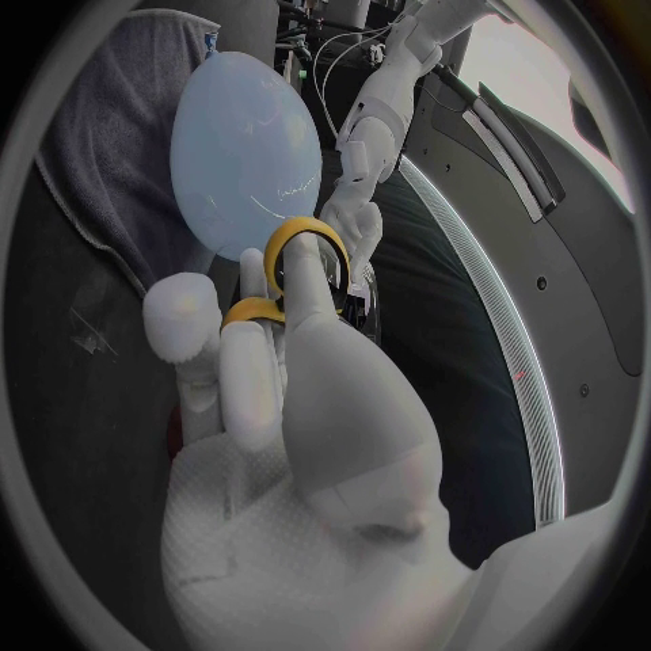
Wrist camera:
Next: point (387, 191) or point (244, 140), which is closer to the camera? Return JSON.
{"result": "point (244, 140)"}

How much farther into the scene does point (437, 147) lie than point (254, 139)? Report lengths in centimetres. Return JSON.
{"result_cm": 130.7}

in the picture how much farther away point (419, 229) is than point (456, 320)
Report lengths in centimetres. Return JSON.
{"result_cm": 39.8}

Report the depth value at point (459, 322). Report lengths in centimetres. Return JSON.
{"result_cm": 102.6}

